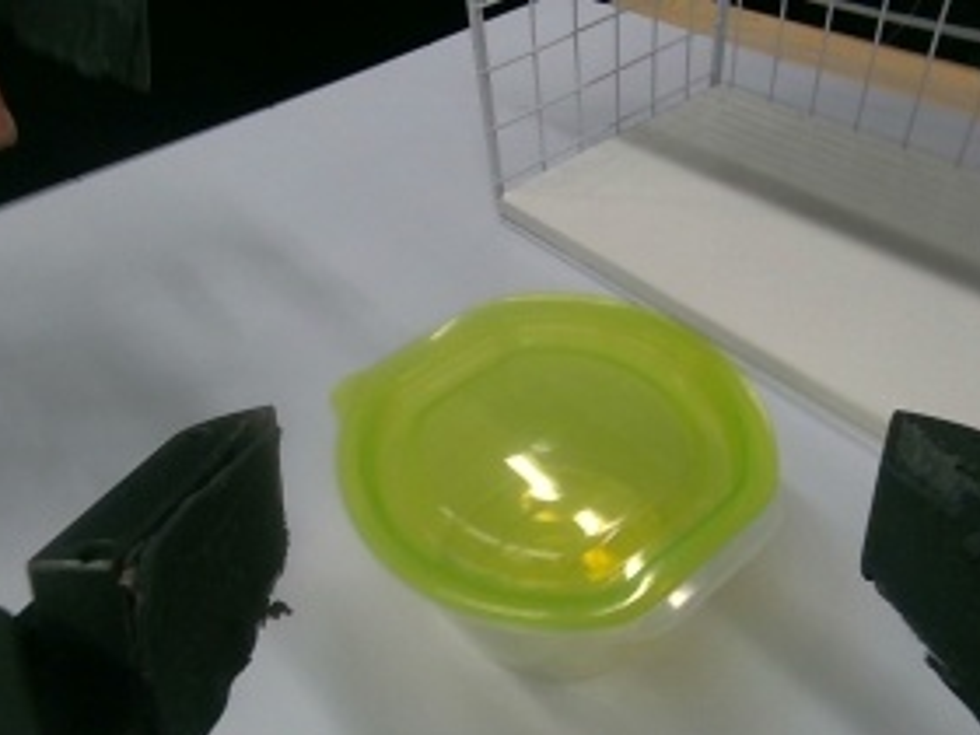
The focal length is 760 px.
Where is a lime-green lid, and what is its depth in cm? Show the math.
Position in the image: (558, 460)
Endpoints: (378, 559), (732, 367)
Apparent span = sqrt((732 - 378)**2 + (559 - 367)**2) = 403 px
Physical span ~ 10.1 cm
Distance from the camera = focal length * physical span / apparent span = 760 * 10.1 / 403 = 19.0 cm
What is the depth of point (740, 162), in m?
0.36
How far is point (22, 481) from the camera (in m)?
0.28
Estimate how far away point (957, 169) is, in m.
0.33
